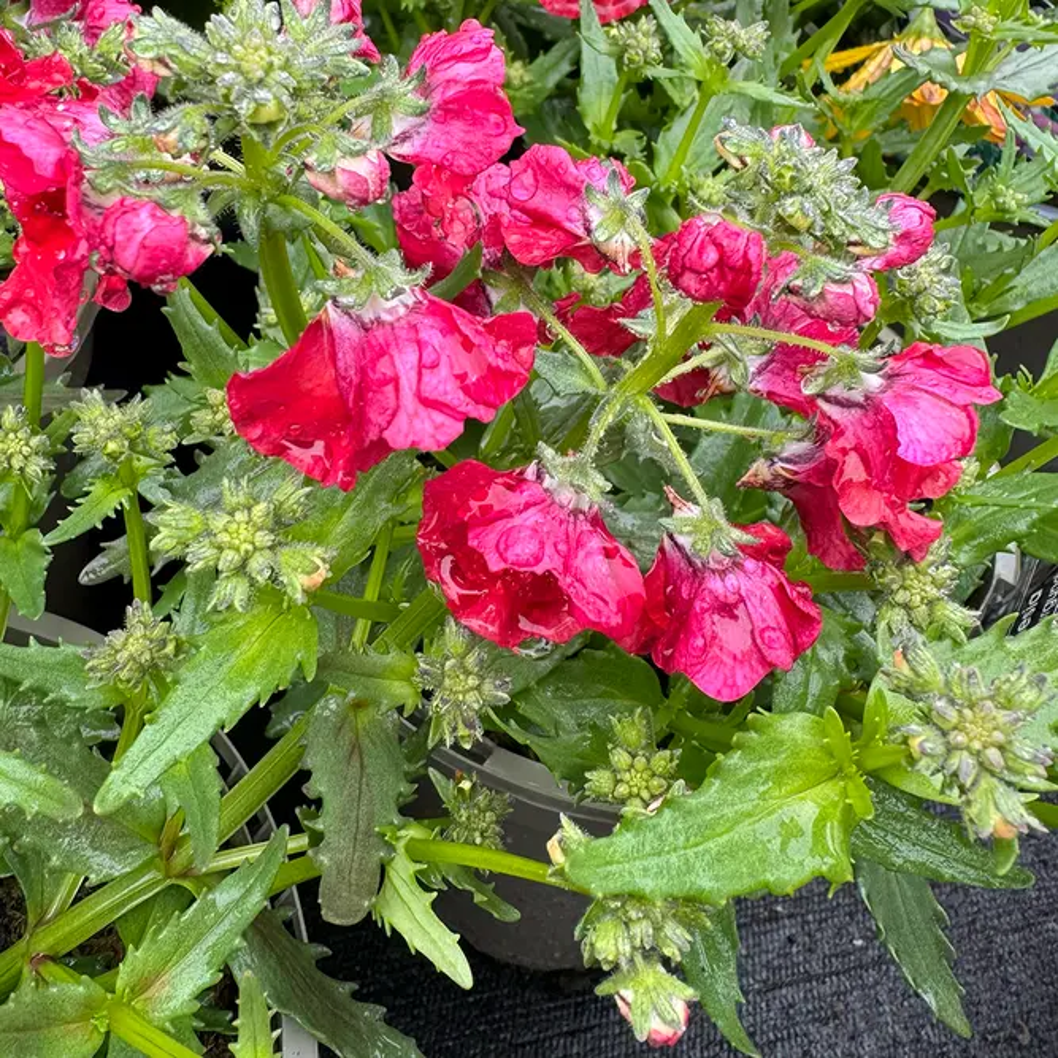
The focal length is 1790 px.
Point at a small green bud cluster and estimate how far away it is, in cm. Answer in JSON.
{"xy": [801, 189], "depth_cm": 18.5}
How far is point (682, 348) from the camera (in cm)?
19.7
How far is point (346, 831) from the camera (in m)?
0.225
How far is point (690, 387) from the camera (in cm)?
22.0
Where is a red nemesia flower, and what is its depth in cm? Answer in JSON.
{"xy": [381, 384], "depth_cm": 18.3}
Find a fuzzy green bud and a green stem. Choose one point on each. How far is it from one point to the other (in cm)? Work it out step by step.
Fuzzy green bud: pixel (245, 541), depth: about 20.1 cm
Green stem: pixel (481, 860), depth: about 22.0 cm
Difference across the image: about 4.7 cm
Depth difference = 22.0 - 20.1 = 1.9 cm
Straight-line distance = sqrt(difference across the image^2 + depth difference^2) = sqrt(4.7^2 + 1.9^2) = 5.1 cm
